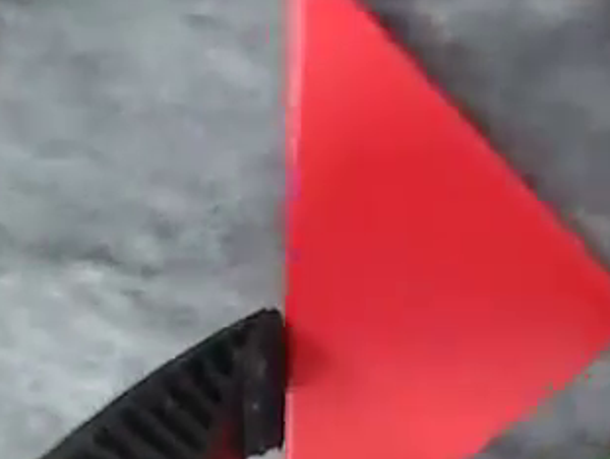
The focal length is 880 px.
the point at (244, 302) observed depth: 129 mm
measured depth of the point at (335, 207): 112 mm
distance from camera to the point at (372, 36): 106 mm
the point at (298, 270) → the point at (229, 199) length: 16 mm
